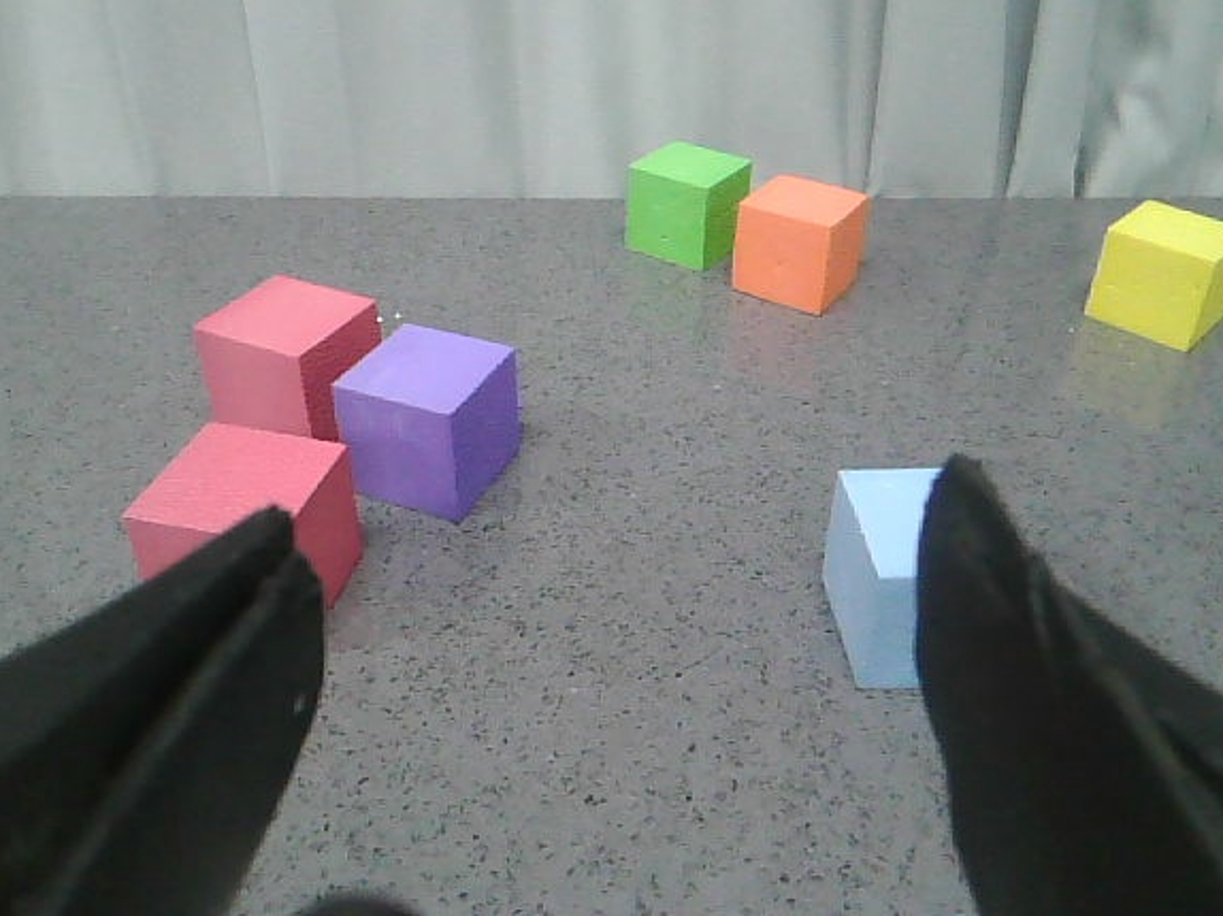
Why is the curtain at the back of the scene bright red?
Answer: The curtain isn't red; it is a pale grey.
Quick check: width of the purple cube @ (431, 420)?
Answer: 9.3 cm.
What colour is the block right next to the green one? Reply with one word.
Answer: Orange
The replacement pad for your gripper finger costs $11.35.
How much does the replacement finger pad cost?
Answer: It costs $11.35
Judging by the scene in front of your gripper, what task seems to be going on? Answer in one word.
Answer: Grasping
